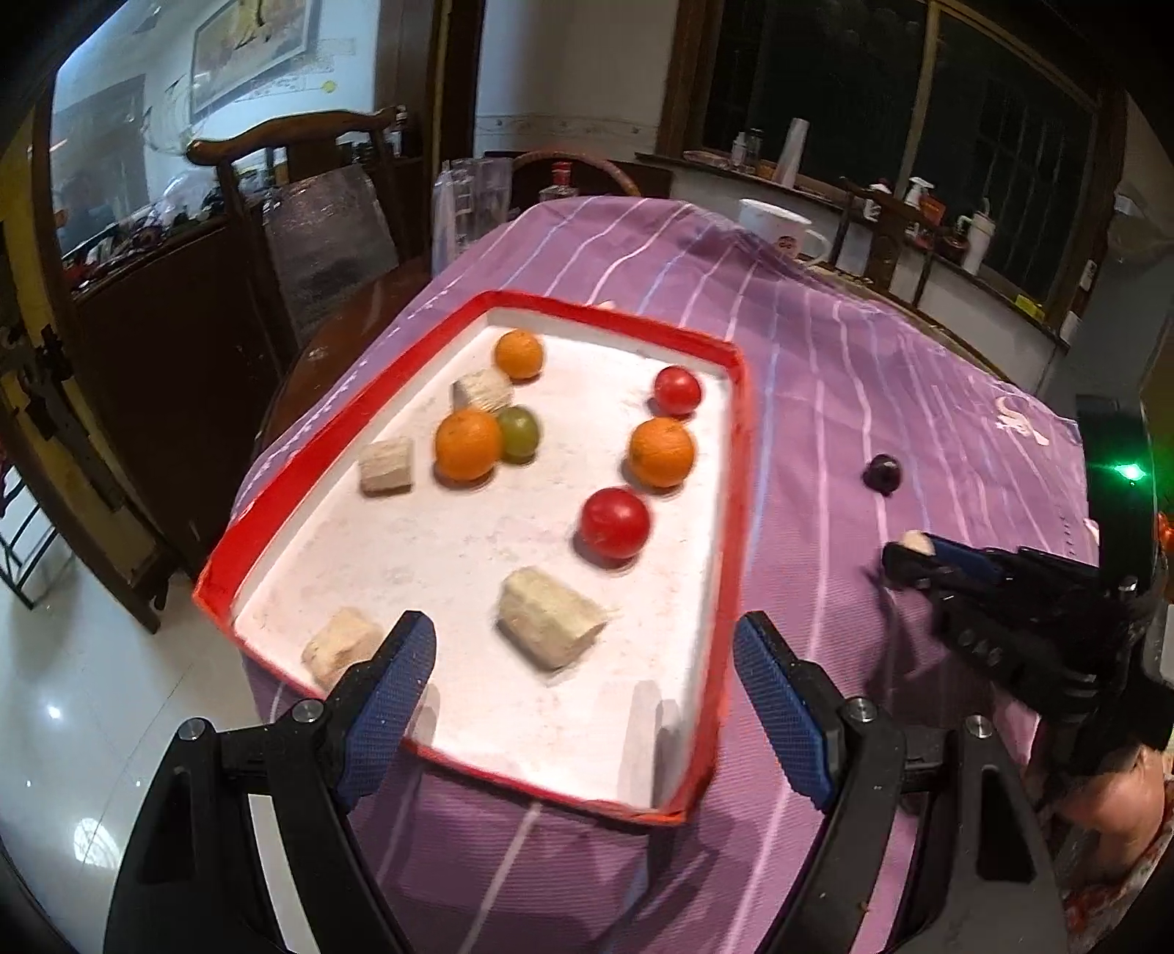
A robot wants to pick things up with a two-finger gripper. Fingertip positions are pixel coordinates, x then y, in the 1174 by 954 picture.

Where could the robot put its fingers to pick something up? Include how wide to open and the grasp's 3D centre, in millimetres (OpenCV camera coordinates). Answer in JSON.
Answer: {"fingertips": [[385, 526], [408, 433]], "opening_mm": 67, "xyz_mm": [-95, -9, 216]}

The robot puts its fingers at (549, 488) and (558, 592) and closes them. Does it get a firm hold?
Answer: No

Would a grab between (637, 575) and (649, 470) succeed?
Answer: No

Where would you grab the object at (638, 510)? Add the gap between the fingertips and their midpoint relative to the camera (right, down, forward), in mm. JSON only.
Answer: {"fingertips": [[555, 524], [670, 553]], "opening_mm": 53, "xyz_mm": [12, 20, 201]}

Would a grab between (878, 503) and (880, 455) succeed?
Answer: Yes

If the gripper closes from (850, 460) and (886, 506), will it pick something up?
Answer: No

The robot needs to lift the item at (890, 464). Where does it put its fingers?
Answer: [[863, 457], [900, 501]]

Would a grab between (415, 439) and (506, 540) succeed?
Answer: No

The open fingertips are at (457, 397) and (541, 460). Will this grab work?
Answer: Yes

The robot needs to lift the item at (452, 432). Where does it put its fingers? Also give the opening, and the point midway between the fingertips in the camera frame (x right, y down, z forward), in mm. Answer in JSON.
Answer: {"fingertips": [[444, 396], [525, 481]], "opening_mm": 87, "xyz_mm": [-57, -32, 239]}

